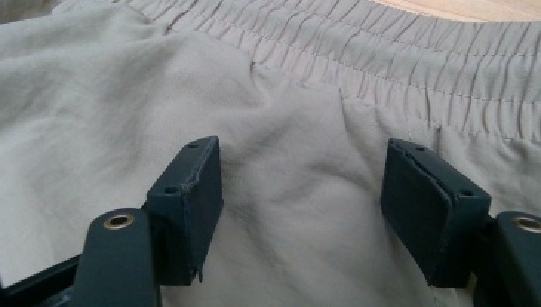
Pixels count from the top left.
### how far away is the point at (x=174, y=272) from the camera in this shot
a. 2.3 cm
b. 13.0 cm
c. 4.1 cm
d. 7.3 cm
d.

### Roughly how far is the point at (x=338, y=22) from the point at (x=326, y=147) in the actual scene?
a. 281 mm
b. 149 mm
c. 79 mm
c.

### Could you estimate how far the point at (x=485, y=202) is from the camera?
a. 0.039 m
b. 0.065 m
b.

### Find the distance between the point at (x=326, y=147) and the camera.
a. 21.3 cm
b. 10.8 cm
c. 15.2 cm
b.

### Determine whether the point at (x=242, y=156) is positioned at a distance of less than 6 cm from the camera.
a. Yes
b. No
b.

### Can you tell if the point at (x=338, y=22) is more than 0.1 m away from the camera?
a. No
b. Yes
b.

